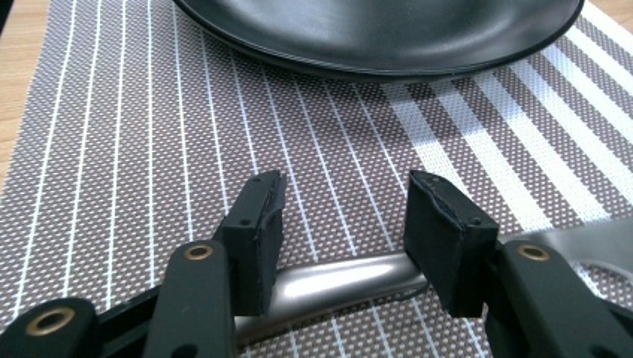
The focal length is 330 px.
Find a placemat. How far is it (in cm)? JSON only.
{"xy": [163, 117], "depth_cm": 13.6}
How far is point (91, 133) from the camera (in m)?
0.131
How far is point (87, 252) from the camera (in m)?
0.105
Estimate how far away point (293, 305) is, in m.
0.092
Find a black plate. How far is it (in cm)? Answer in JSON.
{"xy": [375, 41], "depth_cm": 15.6}
